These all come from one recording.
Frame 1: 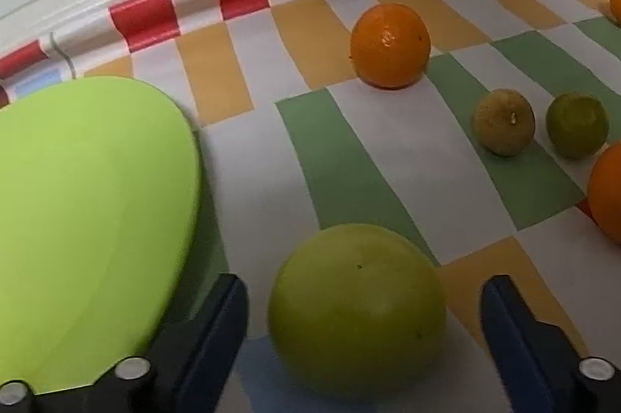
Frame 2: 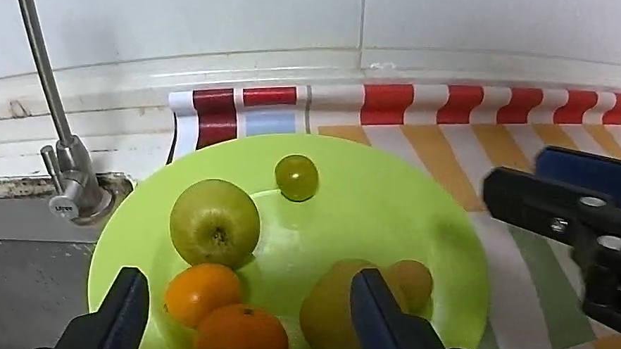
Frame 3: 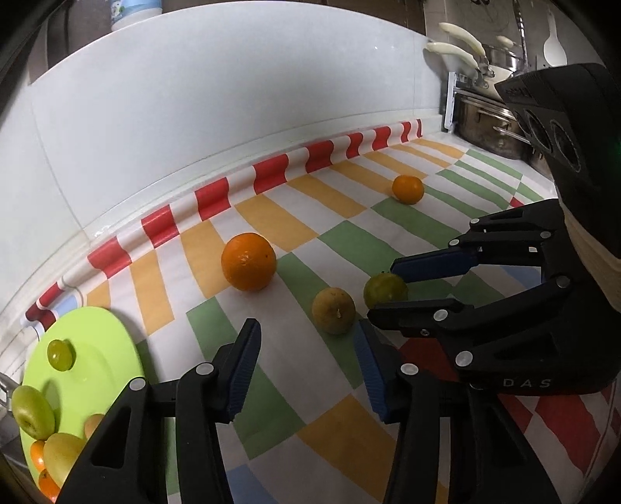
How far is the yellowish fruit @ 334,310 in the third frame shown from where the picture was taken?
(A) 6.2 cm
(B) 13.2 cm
B
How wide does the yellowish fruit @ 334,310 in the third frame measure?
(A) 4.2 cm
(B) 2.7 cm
B
